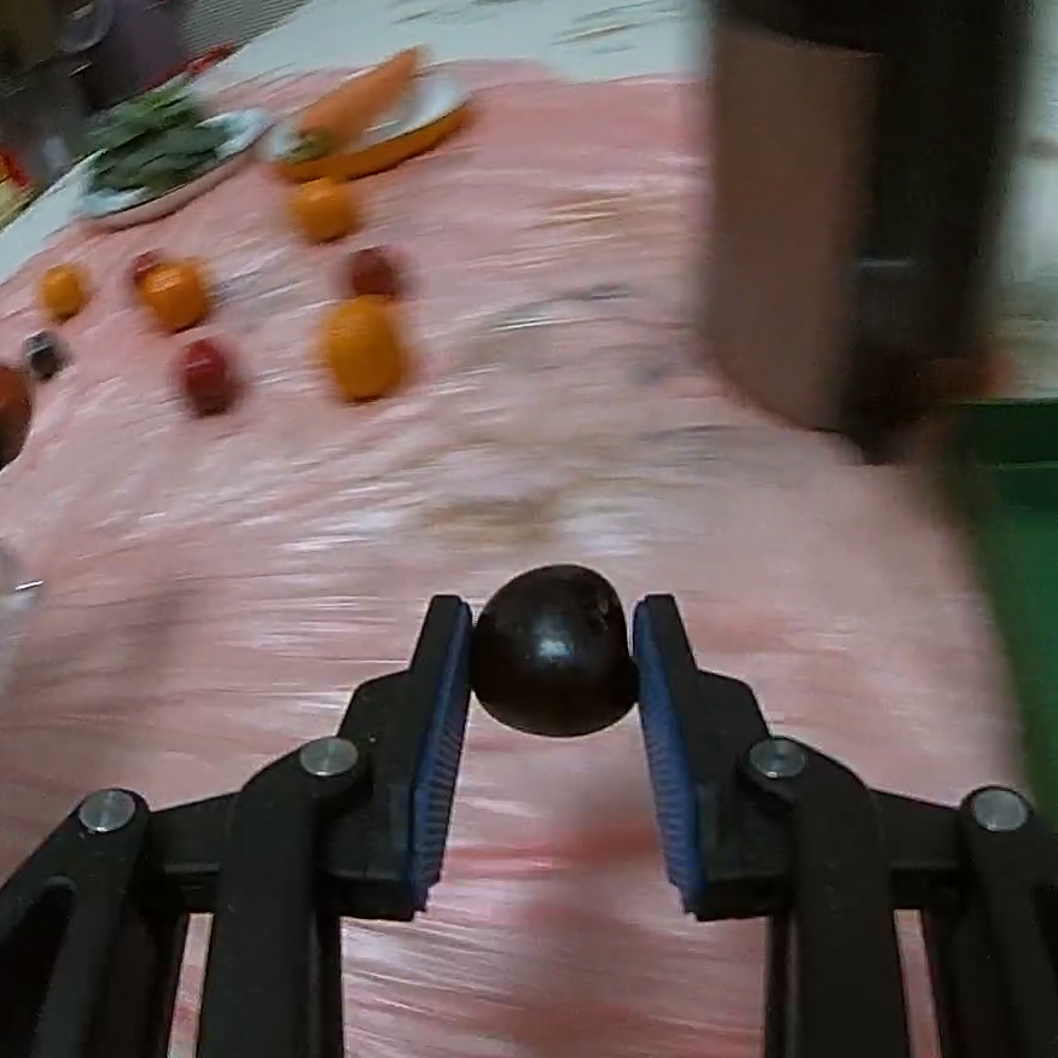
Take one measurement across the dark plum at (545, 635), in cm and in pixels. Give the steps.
Real span ≈ 2.9 cm
Endpoints: (531, 570), (567, 737)
Apparent span = sqrt((567 - 531)^2 + (737 - 570)^2) = 171 px
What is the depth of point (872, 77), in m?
0.186
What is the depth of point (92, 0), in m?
1.442
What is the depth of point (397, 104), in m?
0.552
